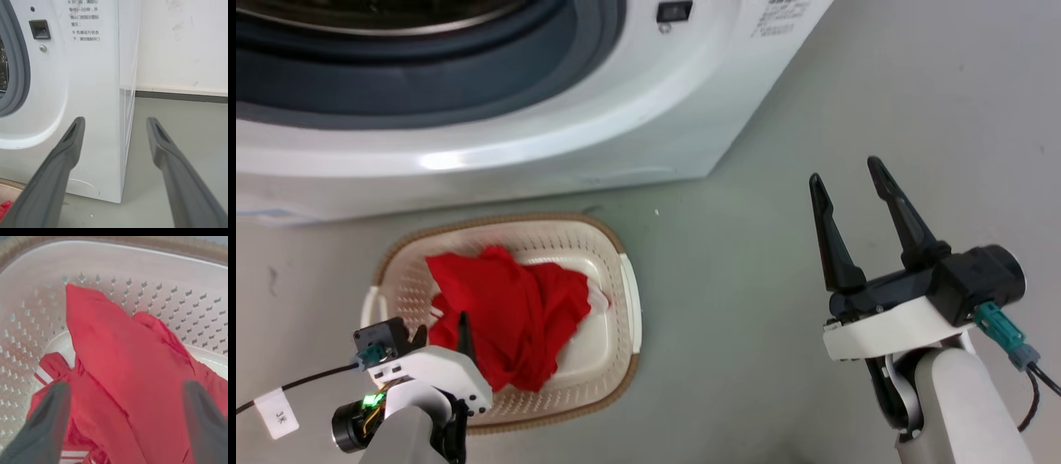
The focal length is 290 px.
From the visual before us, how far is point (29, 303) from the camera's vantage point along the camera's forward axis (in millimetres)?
245

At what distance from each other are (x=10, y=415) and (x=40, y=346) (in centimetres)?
7.4

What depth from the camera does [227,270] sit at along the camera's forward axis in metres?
0.216

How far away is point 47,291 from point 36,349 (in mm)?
69

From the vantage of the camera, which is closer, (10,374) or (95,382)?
(95,382)

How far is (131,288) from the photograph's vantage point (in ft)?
0.846

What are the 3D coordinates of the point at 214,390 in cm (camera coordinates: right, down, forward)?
(9.3, 3.7, 26.1)

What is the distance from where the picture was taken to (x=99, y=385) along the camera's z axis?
20.5 cm

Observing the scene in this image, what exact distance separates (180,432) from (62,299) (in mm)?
156

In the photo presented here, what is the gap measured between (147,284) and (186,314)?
0.176ft

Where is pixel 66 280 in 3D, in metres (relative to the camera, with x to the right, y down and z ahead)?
(-0.039, -0.057, 0.247)

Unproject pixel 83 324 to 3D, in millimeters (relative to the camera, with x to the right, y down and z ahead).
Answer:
(-24, -19, 234)

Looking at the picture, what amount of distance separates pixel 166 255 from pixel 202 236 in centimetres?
7.1

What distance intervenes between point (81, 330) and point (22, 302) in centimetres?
5.1

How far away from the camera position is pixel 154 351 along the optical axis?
22.3 cm

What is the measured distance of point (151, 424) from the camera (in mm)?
192

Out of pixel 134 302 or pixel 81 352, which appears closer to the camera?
pixel 81 352

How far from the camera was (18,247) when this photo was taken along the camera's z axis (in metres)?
0.203

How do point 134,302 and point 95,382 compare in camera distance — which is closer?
point 95,382

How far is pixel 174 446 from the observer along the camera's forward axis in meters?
0.196

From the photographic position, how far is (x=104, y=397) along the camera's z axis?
7.82 inches
